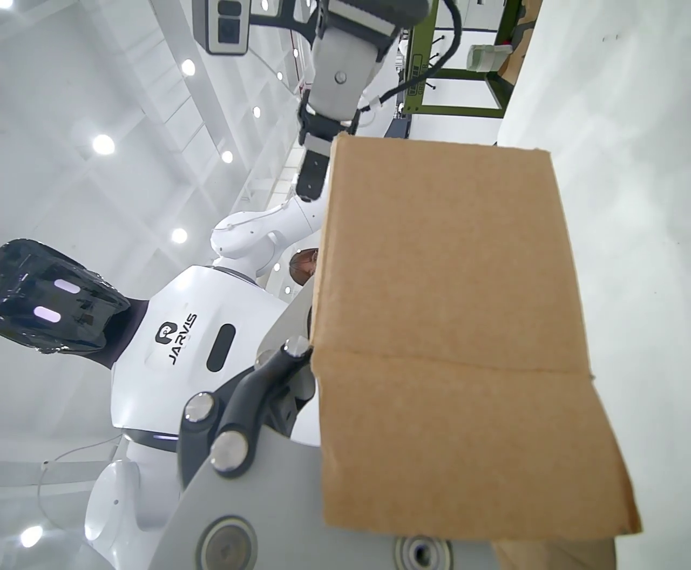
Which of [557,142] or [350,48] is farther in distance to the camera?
[557,142]

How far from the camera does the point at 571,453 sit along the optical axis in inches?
1.81

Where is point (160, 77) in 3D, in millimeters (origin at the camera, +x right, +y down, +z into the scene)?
(-2566, -2881, 3516)

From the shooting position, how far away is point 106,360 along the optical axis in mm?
432

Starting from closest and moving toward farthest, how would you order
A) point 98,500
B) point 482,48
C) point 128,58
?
point 98,500 → point 482,48 → point 128,58

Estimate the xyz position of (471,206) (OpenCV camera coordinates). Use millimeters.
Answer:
(41, -21, 77)

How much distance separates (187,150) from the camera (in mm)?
4118

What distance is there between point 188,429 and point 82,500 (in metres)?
5.05

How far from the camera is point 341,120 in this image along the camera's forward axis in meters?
0.20

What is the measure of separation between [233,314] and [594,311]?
451 millimetres

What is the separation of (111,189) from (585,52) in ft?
15.65

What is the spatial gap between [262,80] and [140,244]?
3.96 meters

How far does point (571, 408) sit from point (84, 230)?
15.480ft

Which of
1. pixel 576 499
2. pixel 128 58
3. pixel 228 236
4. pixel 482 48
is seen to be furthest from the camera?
pixel 128 58

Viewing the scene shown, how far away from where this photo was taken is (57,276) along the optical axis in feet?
1.27

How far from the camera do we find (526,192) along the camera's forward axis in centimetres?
7.8

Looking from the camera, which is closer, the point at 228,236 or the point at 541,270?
the point at 541,270

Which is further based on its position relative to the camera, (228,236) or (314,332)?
(228,236)

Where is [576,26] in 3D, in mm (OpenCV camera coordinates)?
(289, -299, 260)

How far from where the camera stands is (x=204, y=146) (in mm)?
4364

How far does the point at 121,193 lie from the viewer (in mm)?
3555

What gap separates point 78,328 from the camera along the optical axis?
39.5 cm

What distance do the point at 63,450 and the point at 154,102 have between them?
16.112 ft
